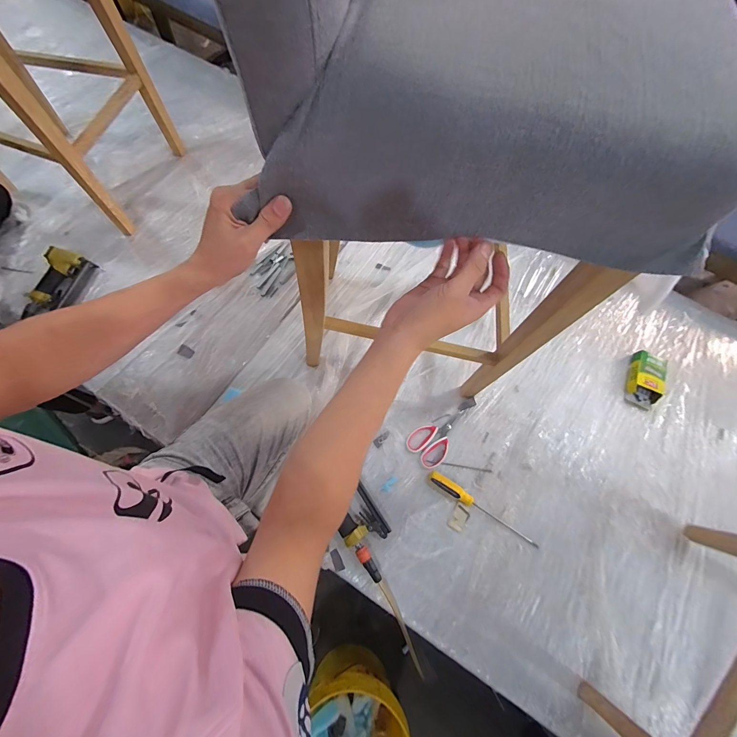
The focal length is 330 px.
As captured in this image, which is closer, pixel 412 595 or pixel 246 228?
pixel 246 228

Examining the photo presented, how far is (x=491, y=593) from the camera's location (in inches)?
28.97

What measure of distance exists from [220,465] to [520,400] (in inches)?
29.52

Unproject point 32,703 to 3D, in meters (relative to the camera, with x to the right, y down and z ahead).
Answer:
(-0.134, 0.134, 0.133)

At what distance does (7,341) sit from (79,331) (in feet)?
0.188

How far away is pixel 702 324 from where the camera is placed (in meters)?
1.030

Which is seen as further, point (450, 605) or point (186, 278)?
point (450, 605)

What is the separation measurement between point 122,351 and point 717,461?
132.3cm

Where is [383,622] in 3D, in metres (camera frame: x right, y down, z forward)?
(0.057, 0.933, 1.220)

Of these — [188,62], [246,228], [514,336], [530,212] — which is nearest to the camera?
[530,212]

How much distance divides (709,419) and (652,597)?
0.505 m

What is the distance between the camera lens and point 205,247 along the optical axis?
1.148 feet

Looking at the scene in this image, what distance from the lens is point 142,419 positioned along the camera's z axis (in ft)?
2.719

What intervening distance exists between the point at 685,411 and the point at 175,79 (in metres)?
2.026

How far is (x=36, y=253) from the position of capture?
97.7cm

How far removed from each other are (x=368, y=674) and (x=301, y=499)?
0.968 metres

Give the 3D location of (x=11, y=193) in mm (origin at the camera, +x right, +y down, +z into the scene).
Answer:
(-1117, -547, 1038)

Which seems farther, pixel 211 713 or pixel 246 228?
pixel 246 228

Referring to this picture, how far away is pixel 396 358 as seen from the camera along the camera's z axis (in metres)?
0.333

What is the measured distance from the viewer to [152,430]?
82.3 centimetres

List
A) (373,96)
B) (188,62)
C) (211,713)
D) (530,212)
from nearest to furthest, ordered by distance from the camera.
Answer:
(211,713), (373,96), (530,212), (188,62)

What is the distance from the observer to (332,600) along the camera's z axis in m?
1.253

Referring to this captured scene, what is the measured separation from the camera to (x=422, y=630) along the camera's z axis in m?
0.712
